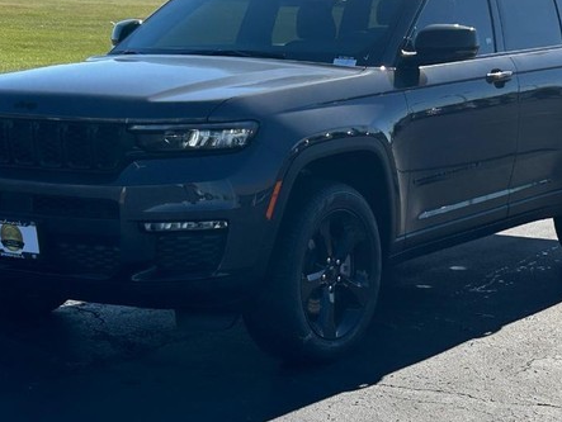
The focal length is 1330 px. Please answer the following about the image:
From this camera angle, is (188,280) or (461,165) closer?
(188,280)

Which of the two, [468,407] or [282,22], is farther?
[282,22]

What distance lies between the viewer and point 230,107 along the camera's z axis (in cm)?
538

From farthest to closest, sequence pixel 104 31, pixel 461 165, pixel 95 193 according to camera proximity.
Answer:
pixel 104 31
pixel 461 165
pixel 95 193

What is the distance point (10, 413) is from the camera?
17.4 feet

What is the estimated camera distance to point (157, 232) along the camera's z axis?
5.28m

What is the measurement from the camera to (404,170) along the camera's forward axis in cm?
626

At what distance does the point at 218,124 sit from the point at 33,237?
0.88m

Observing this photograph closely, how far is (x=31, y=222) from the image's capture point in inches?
214

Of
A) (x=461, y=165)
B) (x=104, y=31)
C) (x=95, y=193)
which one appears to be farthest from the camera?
(x=104, y=31)

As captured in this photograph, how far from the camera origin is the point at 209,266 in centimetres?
534

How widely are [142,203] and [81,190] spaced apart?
260 millimetres

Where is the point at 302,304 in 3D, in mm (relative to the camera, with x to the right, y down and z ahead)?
(93, 401, 5707)

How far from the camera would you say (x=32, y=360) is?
19.9ft

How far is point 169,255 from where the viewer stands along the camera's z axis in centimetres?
532

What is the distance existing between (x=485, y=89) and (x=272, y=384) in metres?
2.09

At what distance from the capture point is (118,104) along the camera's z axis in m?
5.35

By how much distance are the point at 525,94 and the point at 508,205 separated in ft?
2.03

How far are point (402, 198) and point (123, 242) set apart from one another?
1570 millimetres

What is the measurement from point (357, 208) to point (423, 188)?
24.2 inches

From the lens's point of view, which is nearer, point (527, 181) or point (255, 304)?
point (255, 304)

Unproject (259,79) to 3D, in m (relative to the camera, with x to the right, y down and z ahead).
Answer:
(-0.09, -0.58, 5.82)

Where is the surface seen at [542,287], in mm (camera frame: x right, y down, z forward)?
(1527, 446, 7733)
